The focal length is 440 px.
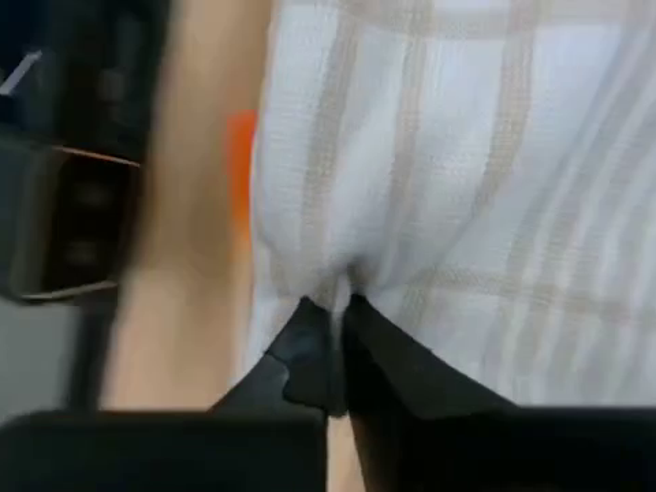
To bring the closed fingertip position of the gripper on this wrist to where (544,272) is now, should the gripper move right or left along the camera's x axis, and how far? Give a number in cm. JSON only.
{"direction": "right", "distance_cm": 6.5}

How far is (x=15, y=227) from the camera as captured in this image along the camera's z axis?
11.0 centimetres

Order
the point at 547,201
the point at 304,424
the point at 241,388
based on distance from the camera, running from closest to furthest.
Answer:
1. the point at 304,424
2. the point at 241,388
3. the point at 547,201

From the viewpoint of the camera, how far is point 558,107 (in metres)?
0.130

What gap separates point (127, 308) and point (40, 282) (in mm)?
45

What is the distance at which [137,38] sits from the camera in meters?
0.143

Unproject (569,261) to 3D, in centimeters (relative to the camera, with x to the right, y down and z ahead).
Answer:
(7.2, 0.5, 14.0)

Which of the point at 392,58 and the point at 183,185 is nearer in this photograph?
the point at 392,58

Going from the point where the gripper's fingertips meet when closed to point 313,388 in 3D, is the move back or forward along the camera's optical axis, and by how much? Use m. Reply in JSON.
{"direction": "back", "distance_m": 0.045}

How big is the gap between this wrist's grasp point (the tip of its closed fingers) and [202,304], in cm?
6.5

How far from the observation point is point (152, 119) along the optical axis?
150mm

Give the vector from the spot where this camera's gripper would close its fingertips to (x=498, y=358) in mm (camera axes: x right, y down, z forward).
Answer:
(53, 18, 37)

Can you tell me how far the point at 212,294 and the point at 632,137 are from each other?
0.140m

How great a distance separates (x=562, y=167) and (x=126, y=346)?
0.159 metres

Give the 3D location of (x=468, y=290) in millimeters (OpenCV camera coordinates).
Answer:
(43, 14, 144)

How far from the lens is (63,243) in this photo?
0.401 ft

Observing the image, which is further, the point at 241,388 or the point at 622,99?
the point at 622,99

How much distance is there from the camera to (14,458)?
0.033 metres

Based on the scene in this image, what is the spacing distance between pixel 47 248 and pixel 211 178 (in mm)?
56

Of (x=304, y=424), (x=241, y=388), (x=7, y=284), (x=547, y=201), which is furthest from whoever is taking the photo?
(x=547, y=201)

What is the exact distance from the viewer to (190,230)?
0.506 feet

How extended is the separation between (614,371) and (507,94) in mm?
89

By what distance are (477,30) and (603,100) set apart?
0.136 ft

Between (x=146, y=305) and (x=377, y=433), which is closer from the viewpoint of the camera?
(x=377, y=433)

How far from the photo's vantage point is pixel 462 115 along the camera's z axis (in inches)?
5.17

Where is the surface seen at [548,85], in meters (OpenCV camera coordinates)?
(0.061, -0.045, 0.129)

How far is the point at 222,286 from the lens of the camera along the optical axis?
155 mm
